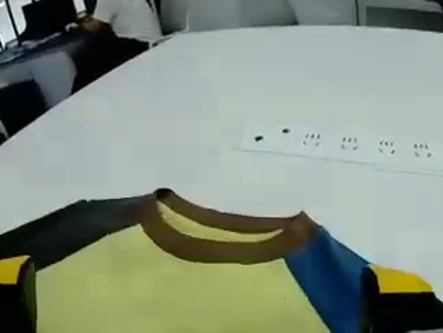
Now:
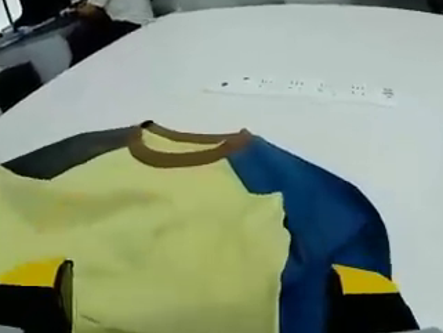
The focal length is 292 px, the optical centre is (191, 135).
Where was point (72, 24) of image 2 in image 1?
[76, 40]
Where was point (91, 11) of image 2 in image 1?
[96, 27]
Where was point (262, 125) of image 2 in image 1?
[315, 202]
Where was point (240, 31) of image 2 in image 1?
[266, 58]
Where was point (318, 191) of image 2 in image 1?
hidden
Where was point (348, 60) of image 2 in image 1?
[399, 102]
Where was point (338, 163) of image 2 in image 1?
[415, 264]
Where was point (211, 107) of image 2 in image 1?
[247, 171]
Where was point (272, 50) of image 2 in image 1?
[309, 87]
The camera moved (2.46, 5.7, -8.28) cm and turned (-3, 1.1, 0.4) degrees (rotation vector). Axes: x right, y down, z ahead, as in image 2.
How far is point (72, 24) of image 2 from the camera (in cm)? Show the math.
Match in image 1: (76, 40)
Lens distortion: too large to triangulate
Depth: about 185.8 cm
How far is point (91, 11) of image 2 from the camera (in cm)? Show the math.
Match in image 1: (96, 27)
Lens distortion: too large to triangulate
Depth: about 177.4 cm
